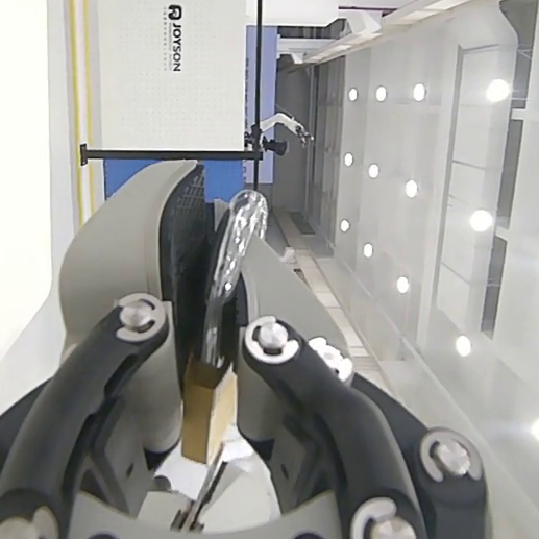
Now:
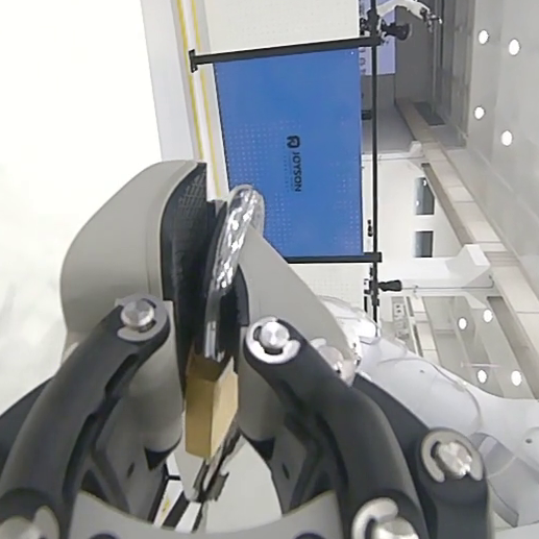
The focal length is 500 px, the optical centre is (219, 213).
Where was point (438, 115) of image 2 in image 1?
[309, 224]
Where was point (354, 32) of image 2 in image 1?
[239, 145]
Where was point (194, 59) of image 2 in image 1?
[85, 153]
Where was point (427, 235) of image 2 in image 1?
hidden
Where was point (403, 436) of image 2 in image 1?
on the gripper
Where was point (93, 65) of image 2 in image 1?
out of view
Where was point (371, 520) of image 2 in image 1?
on the gripper
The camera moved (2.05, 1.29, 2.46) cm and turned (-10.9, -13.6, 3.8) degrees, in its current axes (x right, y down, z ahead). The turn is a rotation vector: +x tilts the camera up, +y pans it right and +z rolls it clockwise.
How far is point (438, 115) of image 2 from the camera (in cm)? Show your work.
In image 1: (309, 224)
Lens distortion: small
With the camera's turn undone = (309, 224) rotated by (10.9, 13.6, -3.8) degrees = (440, 114)
Disparity in x = 440 − 438 = 2 px, too small to triangulate
Estimated depth ≈ 741.8 cm
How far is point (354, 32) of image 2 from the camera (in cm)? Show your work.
In image 1: (239, 145)
Lens distortion: small
With the camera's turn undone = (239, 145) rotated by (10.9, 13.6, -3.8) degrees = (357, 34)
Disparity in x = 357 − 354 = 3 px, too small to triangulate
Estimated depth ≈ 298.5 cm
